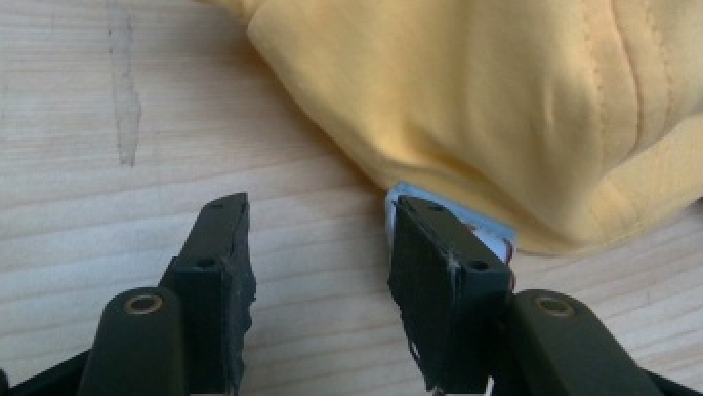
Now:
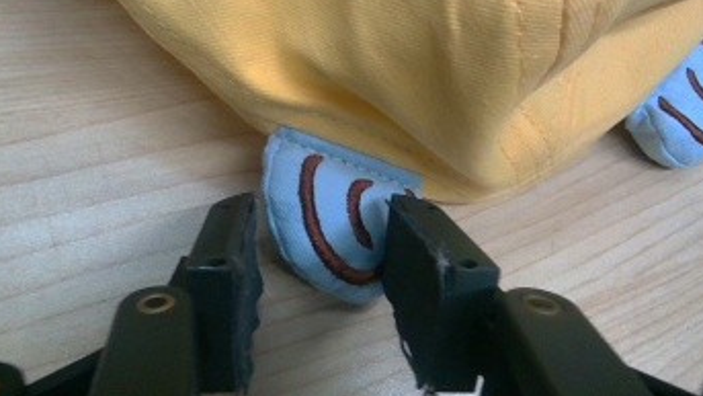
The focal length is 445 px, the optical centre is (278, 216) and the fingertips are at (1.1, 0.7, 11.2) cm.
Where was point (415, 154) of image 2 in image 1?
[511, 211]
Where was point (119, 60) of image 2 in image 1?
[272, 119]
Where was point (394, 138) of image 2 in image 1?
[494, 197]
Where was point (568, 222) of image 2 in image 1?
[664, 276]
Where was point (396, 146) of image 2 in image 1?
[495, 203]
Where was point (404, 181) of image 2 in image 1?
[501, 233]
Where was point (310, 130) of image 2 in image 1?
[423, 186]
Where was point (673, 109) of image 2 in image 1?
out of view
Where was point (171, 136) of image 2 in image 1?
[312, 181]
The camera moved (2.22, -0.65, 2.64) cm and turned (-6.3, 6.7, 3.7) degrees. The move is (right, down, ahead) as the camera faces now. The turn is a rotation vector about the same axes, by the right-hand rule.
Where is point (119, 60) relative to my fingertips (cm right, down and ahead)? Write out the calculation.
Same point in image 1: (272, 119)
Lens distortion: small
Without the rotation = (272, 119) rotated by (6.3, -6.7, -3.7) degrees = (210, 67)
Parallax in x = 210 − 119 = 91 px
Pixels from centre = 210 − 278 = -68 px
Depth = (focal length × move right − pixels from centre × move ahead) ÷ parallax = (445 × 2.22 − (-68) × 2.64) ÷ 91 = (987.9 − (-179.52)) ÷ 91 = 1167.42 ÷ 91 = 12.8 cm
Right of the camera = (x − centre x) × depth ÷ focal length = (119 − 278) × 12.8 ÷ 445 = -4.6 cm
Down from the camera = (y − centre y) × depth ÷ focal length = (60 − 216) × 12.8 ÷ 445 = -4.5 cm
Offset = (right, down, depth) − fingertips = (-4.6, -4.5, 12.8) − (1.1, 0.7, 11.2) = (-5.7, -5.2, 1.6) cm
Is that point where the fingertips would close? no
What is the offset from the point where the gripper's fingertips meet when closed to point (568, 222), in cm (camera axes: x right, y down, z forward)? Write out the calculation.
Same point in image 1: (664, 276)
Lens distortion: small
Without the rotation = (664, 276) rotated by (6.3, -6.7, -3.7) degrees = (580, 203)
Parallax in y = 203 − 222 = -19 px
Pixels from centre = 203 − 216 = -13 px
Depth = (focal length × move down − pixels from centre × move ahead) ÷ parallax = (445 × (-0.65) − (-13) × 2.64) ÷ (-19) = (-289.25 − (-34.32)) ÷ (-19) = -254.93 ÷ (-19) = 13.4 cm
Right of the camera = (x − centre x) × depth ÷ focal length = (568 − 278) × 13.4 ÷ 445 = 8.7 cm
Down from the camera = (y − centre y) × depth ÷ focal length = (222 − 216) × 13.4 ÷ 445 = 0.2 cm
Offset = (right, down, depth) − fingertips = (8.7, 0.2, 13.4) − (1.1, 0.7, 11.2) = (7.6, -0.5, 2.2) cm
Is that point where the fingertips would close? no
